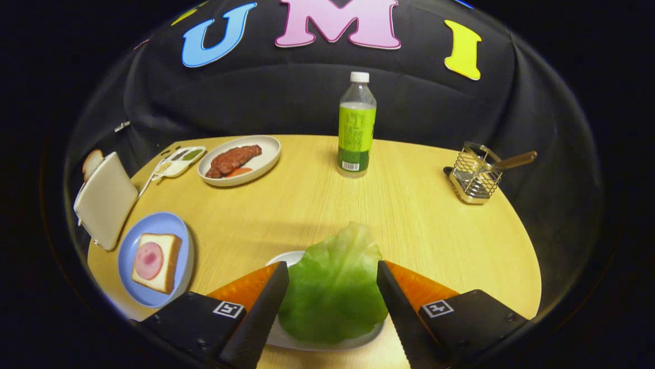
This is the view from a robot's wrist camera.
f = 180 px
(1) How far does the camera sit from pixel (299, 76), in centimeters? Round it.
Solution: 45
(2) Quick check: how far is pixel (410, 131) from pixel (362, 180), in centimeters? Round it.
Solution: 35
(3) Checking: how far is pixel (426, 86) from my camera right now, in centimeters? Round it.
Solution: 43
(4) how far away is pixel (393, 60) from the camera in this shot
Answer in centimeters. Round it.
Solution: 39
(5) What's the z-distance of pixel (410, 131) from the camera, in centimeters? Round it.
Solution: 55
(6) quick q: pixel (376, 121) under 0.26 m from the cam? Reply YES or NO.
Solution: NO
